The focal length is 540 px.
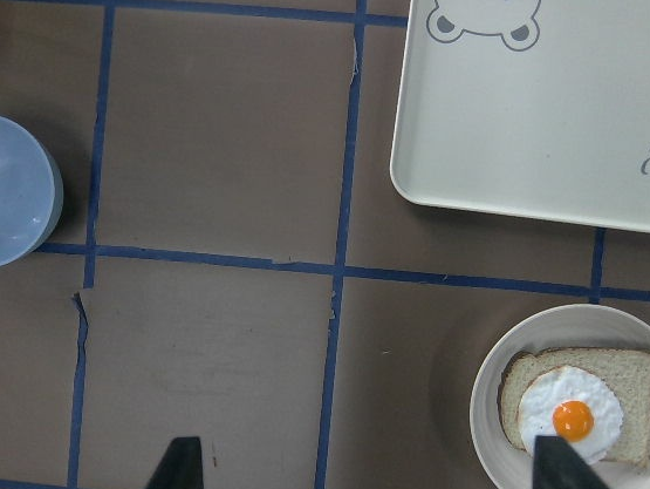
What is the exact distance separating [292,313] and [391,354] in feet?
0.336

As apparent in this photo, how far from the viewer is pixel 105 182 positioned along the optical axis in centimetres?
52.2

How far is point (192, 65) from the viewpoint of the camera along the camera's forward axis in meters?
0.520

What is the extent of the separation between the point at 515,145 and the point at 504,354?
0.635 feet

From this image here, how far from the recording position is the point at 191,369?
519 mm

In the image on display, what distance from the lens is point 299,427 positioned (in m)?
0.516

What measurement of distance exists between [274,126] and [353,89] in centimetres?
8.2

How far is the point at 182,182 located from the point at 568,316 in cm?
37.9

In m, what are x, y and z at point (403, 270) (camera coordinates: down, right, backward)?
(0.024, 0.074, -0.514)

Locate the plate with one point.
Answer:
(485, 406)

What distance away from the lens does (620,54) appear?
0.509 metres

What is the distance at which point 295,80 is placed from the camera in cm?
51.8

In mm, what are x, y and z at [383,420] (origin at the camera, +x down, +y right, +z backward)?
(167, 56, -514)

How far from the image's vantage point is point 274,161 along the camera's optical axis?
51.8cm

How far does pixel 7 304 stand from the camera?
0.524m
